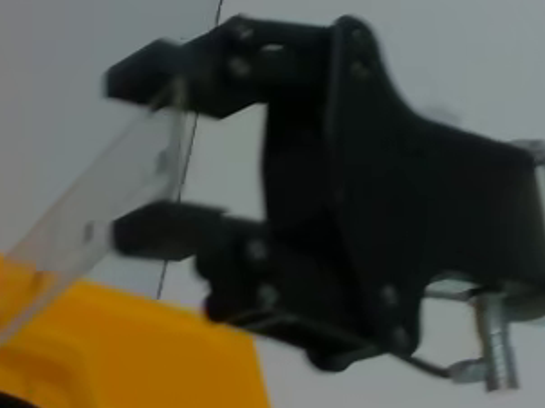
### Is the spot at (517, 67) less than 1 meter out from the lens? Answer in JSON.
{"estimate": true}

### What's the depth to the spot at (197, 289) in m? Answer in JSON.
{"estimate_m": 0.885}

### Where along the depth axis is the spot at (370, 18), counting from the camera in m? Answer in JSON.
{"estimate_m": 0.847}

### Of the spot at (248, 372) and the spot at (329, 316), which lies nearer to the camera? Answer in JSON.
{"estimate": "spot at (329, 316)"}

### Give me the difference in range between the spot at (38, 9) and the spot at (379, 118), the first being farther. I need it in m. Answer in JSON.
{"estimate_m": 0.391}

